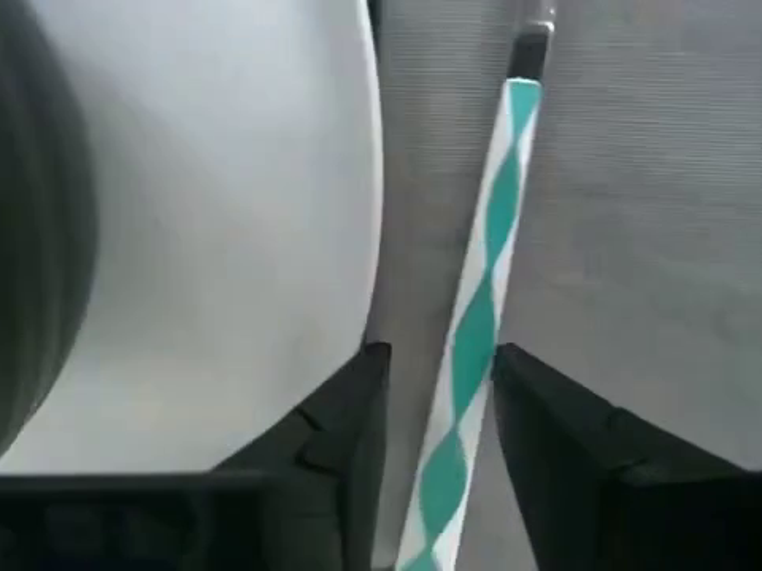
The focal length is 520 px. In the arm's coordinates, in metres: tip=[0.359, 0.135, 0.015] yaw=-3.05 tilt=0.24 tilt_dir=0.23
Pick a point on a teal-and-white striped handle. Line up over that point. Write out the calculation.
Teal-and-white striped handle: pixel (481, 286)
Where the gripper would land: (458, 348)
Error right in the picture: about 0.003 m
Error up in the picture: about 0.016 m
Picture right, in the arm's axes = (cos(yaw), sin(yaw)) = (cos(-3.05), sin(-3.05)) = (-0.996, -0.091)
Picture up, in the arm's axes = (-sin(yaw), cos(yaw)) = (0.091, -0.996)
Move = error right * picture right + error up * picture up = 0.003 * (-0.996, -0.091) + 0.016 * (0.091, -0.996) = (-0.002, -0.016) m
Goal = tip + move = (0.359, 0.135) + (-0.002, -0.016) = (0.357, 0.119) m
Length of the move = sqrt((-0.002)^2 + (-0.016)^2) = 0.016 m
Lined up before moving (within 0.02 m)? 0.016 < 0.02, so yes
